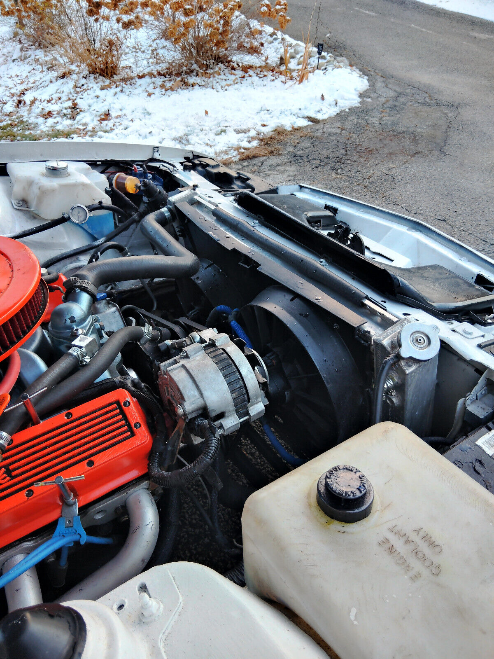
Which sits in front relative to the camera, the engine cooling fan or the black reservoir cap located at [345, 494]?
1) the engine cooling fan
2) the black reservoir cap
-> 2
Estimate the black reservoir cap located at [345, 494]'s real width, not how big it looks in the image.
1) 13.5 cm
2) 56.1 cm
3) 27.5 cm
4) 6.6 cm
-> 4
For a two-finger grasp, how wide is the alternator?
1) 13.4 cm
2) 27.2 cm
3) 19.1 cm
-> 1
